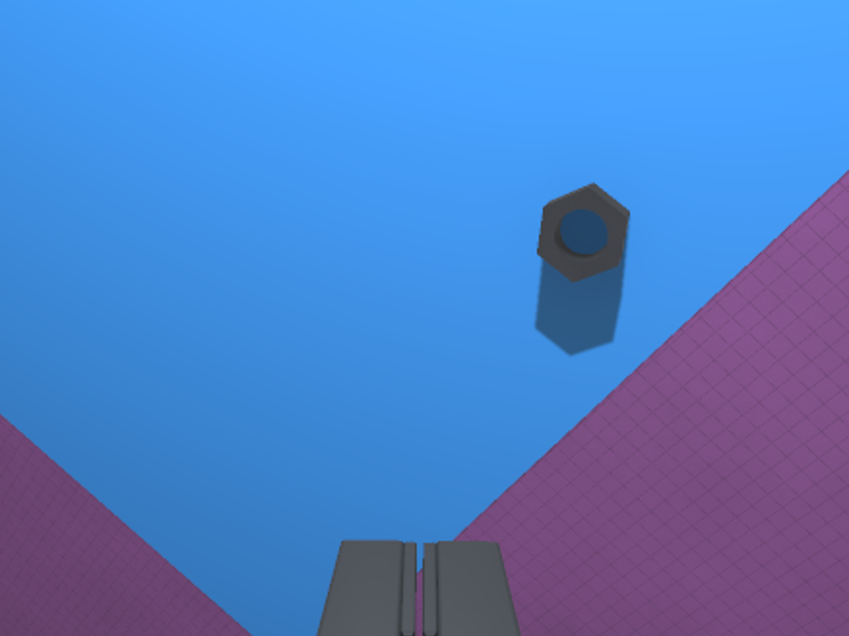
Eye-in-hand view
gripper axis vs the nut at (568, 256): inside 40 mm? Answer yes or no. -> no
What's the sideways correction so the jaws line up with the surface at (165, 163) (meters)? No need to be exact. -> About 0.12 m to the left.
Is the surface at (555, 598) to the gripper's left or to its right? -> Should be right.
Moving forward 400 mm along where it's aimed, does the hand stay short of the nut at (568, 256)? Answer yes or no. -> no
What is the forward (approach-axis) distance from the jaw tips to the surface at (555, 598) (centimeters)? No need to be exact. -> That'd be 22 cm.
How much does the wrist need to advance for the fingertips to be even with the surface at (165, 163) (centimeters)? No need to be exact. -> 30 cm along the approach axis.
